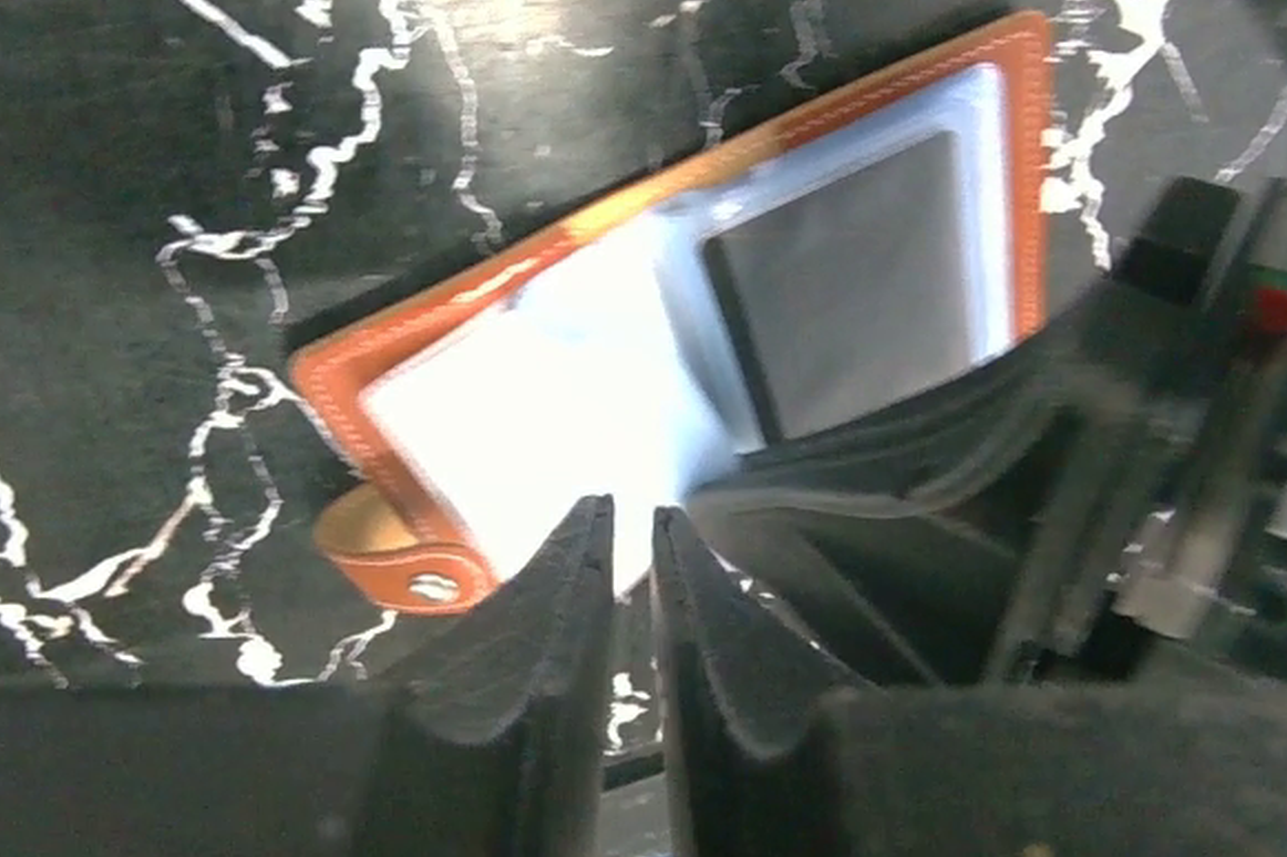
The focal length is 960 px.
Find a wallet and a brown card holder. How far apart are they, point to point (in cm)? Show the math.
Wallet: at (807, 273), depth ≈ 19.5 cm
Brown card holder: at (395, 541), depth ≈ 20.9 cm
Offset in the image plane ≈ 10.4 cm
Depth offset = 20.9 − 19.5 = 1.4 cm
Distance = √(offset in the image plane² + depth offset²) = √(10.4² + 1.4²) = 10.5 cm
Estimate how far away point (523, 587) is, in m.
0.105
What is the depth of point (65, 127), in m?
0.142
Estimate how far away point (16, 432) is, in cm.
17.0
